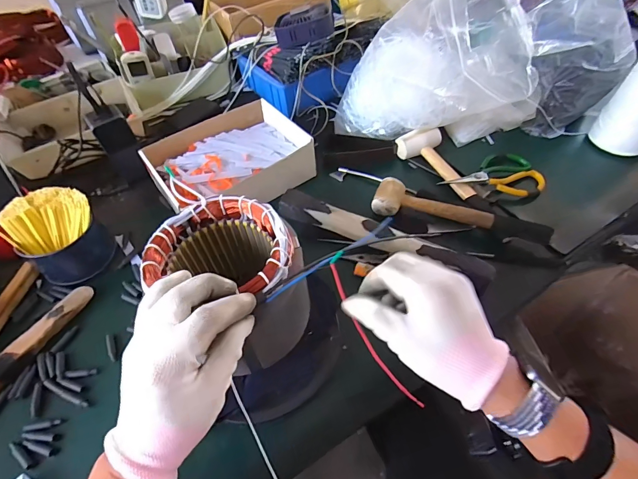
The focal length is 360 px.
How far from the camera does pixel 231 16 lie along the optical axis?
0.764 metres

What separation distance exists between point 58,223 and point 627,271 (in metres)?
1.164

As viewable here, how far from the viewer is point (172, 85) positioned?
0.788 m

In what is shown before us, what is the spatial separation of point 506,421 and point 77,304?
0.532m

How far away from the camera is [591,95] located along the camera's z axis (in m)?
0.641

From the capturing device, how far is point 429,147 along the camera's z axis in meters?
0.638

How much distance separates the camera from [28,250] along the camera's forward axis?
0.508 metres

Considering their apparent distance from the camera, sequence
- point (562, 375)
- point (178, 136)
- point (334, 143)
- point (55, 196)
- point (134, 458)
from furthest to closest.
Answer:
1. point (562, 375)
2. point (334, 143)
3. point (178, 136)
4. point (55, 196)
5. point (134, 458)

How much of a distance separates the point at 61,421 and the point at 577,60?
96.3 centimetres

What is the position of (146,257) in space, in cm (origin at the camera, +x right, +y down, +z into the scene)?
(-15.9, 1.6, 34.1)

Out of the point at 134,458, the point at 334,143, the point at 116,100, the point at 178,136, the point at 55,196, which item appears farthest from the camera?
the point at 116,100

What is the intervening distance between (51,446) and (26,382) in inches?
3.49

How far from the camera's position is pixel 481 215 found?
1.719 ft

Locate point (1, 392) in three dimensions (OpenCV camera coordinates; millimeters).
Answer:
(-369, 176, 445)

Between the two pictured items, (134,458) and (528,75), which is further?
(528,75)

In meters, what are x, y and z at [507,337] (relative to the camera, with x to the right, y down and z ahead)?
(0.446, 0.229, 0.843)

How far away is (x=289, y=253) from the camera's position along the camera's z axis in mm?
347

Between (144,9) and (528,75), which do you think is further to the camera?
(144,9)

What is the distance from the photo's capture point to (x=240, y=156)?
0.623 metres

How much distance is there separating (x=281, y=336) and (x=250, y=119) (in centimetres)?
44.6

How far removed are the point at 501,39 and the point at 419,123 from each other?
0.594 ft

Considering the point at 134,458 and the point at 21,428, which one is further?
the point at 21,428

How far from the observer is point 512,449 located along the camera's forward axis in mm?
309
